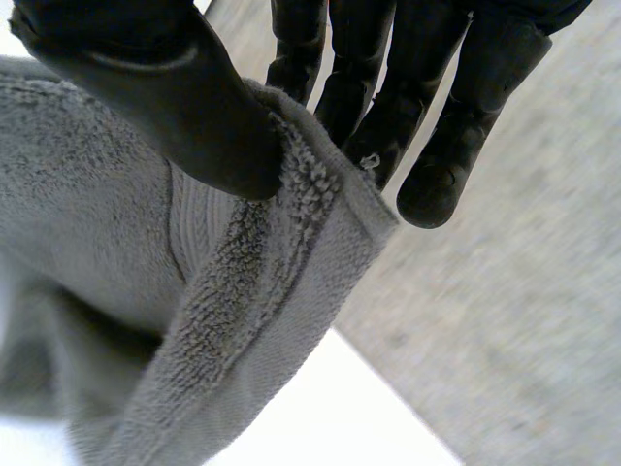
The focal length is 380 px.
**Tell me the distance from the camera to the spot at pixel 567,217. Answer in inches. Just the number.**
20.8

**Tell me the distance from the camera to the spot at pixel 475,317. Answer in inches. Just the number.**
22.7

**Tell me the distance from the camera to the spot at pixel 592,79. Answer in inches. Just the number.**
20.6

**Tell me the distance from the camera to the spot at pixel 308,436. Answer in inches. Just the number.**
16.3

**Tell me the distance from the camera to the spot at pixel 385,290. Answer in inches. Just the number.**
25.4

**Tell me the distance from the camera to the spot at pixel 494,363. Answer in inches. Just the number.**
22.1

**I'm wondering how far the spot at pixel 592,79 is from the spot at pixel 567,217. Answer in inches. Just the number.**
7.7

